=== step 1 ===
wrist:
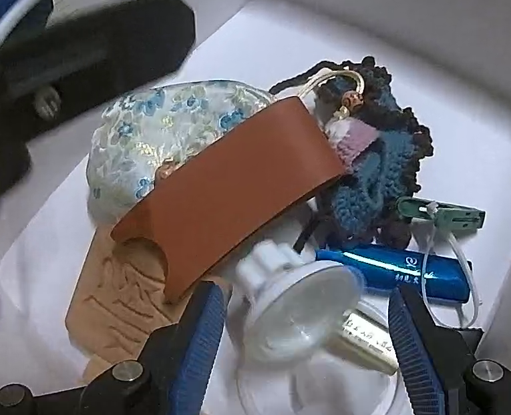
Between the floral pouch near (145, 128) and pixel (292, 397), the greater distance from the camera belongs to the floral pouch near (145, 128).
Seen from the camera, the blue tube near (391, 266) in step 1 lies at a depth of 190 millimeters.
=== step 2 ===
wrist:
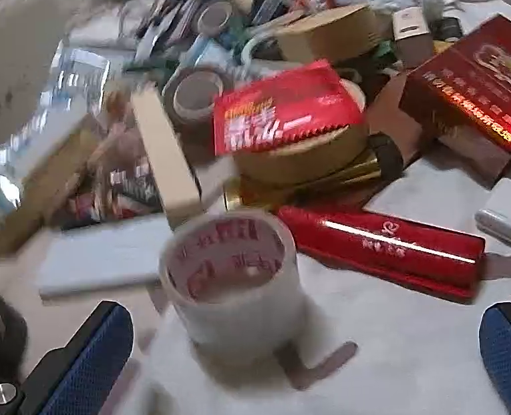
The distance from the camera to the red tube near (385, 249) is 137 millimeters.
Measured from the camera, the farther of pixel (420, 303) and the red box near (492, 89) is the red box near (492, 89).
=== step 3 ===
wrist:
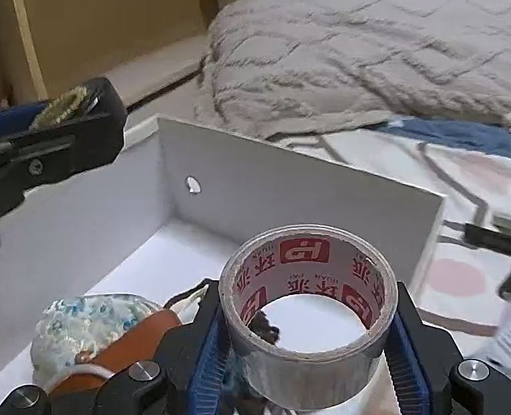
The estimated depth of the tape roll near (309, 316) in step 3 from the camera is 317 millimeters.
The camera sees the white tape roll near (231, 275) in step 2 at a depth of 145 millimeters.
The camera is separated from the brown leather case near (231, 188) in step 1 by 180 millimeters.
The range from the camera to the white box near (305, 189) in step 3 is 309 millimeters.
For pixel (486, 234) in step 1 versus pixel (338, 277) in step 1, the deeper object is pixel (486, 234) in step 1.
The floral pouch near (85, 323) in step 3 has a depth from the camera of 275 millimeters.
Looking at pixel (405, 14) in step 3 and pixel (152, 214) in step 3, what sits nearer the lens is pixel (152, 214) in step 3.
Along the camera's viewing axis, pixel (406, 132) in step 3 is 533 millimeters out.
